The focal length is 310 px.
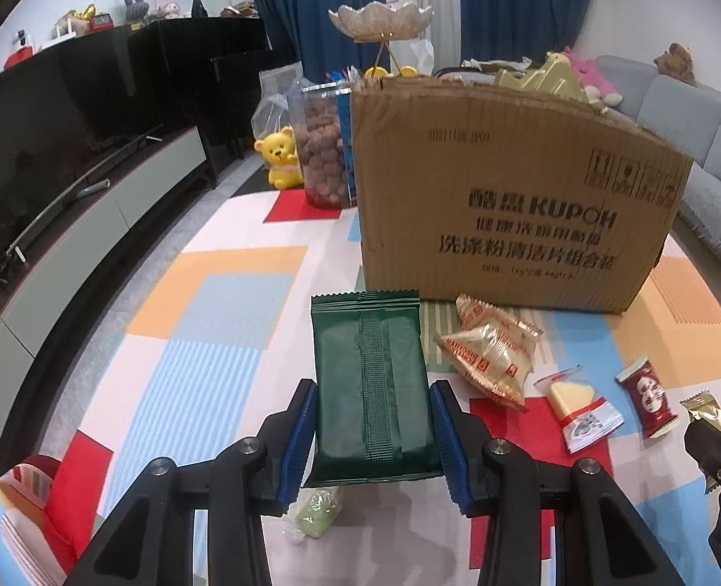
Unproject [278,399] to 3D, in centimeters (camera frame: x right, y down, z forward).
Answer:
(-5.5, 6.9, 19.2)

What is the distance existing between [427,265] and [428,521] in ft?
0.524

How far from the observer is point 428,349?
0.680 feet

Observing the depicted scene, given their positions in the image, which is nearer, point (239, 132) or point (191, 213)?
point (191, 213)

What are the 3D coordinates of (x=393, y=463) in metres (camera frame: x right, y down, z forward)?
(0.011, 0.059, 0.097)

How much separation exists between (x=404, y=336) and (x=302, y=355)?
0.104 meters

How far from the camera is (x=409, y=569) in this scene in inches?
4.30

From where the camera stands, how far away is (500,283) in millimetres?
208

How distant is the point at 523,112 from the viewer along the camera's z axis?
0.412ft

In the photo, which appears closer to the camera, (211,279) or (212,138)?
(211,279)

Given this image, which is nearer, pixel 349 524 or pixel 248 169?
pixel 349 524

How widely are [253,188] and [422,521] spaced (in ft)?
1.514

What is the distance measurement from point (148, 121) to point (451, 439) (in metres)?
1.909

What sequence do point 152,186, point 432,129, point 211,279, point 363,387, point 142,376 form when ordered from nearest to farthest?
point 363,387 → point 432,129 → point 142,376 → point 211,279 → point 152,186

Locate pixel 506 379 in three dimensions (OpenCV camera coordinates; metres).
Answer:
(0.080, 0.047, 0.154)

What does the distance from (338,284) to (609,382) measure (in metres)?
0.231

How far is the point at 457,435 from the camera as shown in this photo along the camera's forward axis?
81mm

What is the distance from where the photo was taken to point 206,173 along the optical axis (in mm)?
1498

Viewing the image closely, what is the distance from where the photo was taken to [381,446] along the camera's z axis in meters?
0.101

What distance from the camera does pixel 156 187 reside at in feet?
3.666

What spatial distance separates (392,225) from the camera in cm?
19.1

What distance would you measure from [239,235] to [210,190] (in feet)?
4.972

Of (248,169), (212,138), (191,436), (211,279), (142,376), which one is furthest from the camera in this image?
(248,169)
